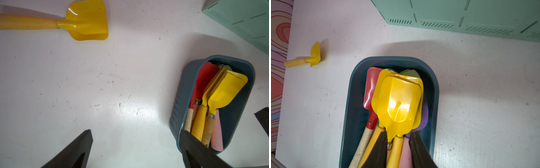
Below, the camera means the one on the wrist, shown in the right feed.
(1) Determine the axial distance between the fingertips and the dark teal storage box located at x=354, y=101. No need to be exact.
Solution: approximately 100 millimetres
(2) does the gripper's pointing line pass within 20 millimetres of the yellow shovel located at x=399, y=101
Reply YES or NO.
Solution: YES
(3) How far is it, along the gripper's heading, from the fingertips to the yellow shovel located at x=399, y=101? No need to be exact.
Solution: approximately 65 millimetres
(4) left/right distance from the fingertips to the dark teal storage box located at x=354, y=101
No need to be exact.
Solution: 101 millimetres to the left
